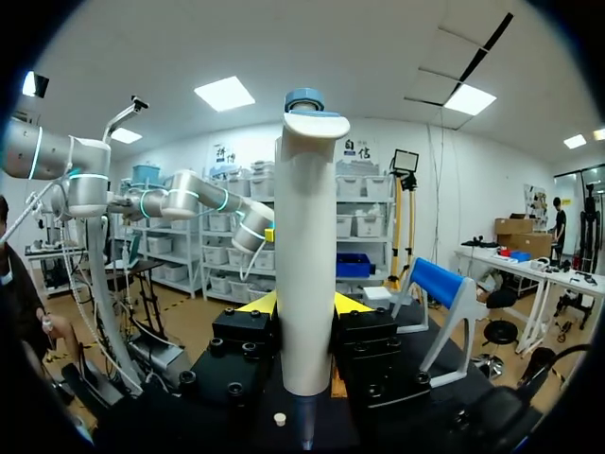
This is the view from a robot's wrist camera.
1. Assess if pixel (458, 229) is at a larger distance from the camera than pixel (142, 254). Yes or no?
No.
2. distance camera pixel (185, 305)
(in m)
2.07 m.
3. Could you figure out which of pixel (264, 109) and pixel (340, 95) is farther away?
Pixel (264, 109).
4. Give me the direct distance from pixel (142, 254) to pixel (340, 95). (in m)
4.12 m.
